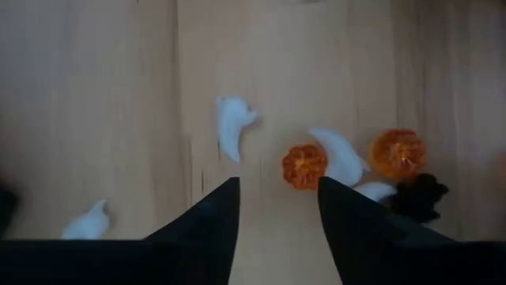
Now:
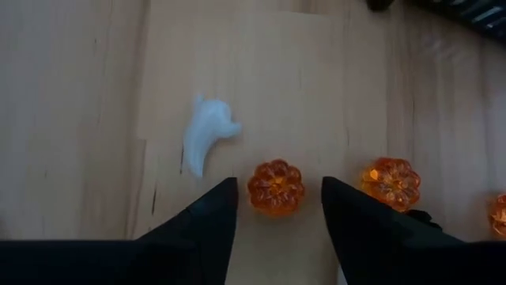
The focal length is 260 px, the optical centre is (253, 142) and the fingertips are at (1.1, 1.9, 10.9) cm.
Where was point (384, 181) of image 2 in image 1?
[390, 151]
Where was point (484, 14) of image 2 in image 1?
out of view
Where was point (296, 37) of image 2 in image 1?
[301, 29]
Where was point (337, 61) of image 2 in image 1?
[342, 43]
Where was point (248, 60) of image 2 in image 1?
[259, 57]
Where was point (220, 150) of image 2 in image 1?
[249, 135]
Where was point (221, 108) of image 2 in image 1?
[238, 103]
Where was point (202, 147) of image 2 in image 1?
[232, 136]
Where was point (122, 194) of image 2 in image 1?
[179, 180]
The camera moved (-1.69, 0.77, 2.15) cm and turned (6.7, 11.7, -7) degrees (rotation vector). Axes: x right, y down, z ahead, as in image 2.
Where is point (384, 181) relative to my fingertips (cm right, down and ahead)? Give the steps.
Same point in image 1: (390, 151)
Lens distortion: small
With the camera's turn undone = (390, 151) rotated by (-6.7, -11.7, 7) degrees = (326, 192)
Parallax in x = 326 - 384 = -58 px
Pixels from centre = 326 - 253 = 73 px
Depth = (focal length · move right - pixels from centre · move ahead) / parallax = (260 · (-1.69) - 73 · 2.15) / (-58) = (-439.4 - 156.95) / (-58) = -596.35 / (-58) = 10.3 cm
Right of the camera = (x - centre x) · depth / focal length = (384 - 253) · 10.3 / 260 = 5.2 cm
Down from the camera = (y - centre y) · depth / focal length = (181 - 142) · 10.3 / 260 = 1.5 cm
From the fingertips = (right, down, depth) - fingertips = (5.2, 1.5, 10.3) - (1.1, 1.9, 10.9) = (4.1, -0.4, -0.6) cm
Between the fingers? maybe
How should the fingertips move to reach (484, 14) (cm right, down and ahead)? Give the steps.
Same point in image 1: out of view, so can't triangulate
Depth ≈ 12.1 cm
Right of the camera = (x - centre x) · depth / focal length = (484 - 253) · 12.1 / 260 = 10.8 cm
Down from the camera = (y - centre y) · depth / focal length = (14 - 142) · 12.1 / 260 = -6.0 cm
From the fingertips = (right, down, depth) - fingertips = (10.8, -6.0, 12.1) - (1.1, 1.9, 10.9) = (9.7, -7.9, 1.2) cm
Between the fingers? no
